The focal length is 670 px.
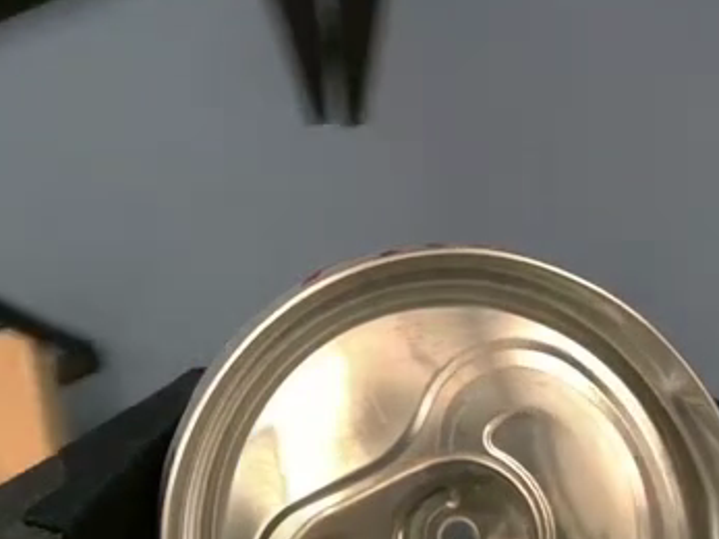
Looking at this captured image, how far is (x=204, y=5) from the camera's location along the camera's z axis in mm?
346

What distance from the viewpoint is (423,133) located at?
288 millimetres

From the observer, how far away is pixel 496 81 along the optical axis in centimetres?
29.2

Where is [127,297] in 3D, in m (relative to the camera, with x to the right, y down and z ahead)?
(-0.099, 0.012, 0.287)

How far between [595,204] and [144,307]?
7.45 inches

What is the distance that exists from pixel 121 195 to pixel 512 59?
18.6cm

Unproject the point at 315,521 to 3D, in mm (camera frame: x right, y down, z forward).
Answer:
(-5, 27, 71)

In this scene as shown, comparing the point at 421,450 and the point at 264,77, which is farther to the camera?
the point at 264,77

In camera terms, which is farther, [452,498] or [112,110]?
[112,110]

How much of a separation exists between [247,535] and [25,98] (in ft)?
1.11

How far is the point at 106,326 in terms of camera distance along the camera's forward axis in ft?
0.93

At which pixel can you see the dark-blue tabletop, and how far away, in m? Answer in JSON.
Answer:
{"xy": [688, 137], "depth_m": 0.266}

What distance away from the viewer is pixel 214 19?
13.41 inches

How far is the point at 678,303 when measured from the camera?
0.791 ft

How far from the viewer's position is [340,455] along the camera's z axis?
0.07 m

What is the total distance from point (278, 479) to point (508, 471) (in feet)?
0.08

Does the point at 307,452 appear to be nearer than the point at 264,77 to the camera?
Yes

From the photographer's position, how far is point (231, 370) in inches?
2.99
